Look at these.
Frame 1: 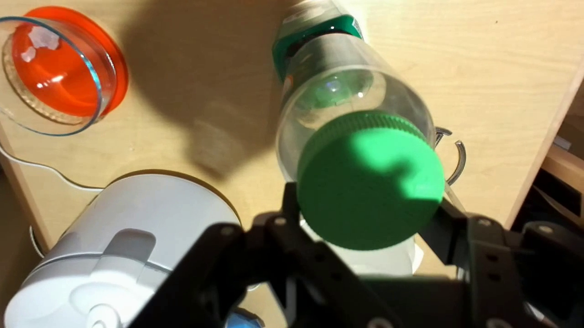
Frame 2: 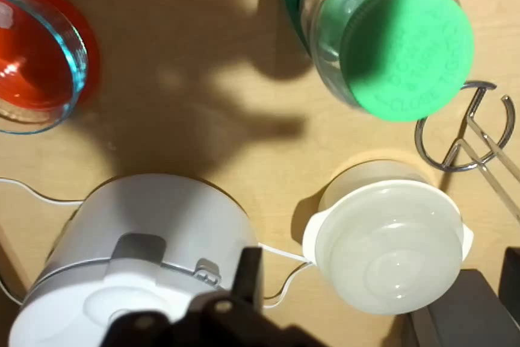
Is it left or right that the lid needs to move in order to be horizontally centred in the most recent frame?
left
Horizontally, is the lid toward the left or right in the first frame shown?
left
